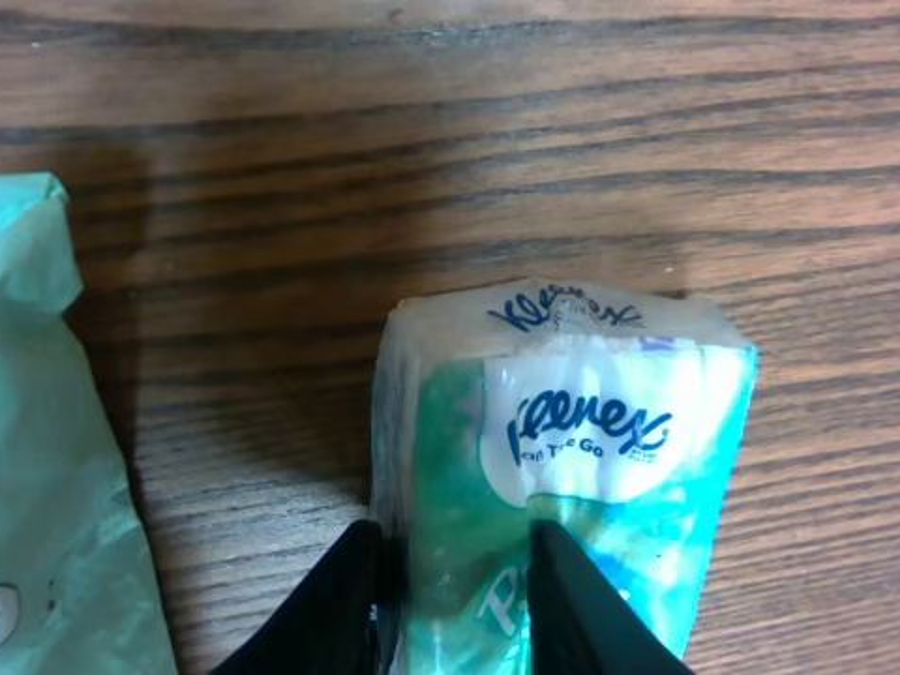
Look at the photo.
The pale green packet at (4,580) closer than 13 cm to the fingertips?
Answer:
yes
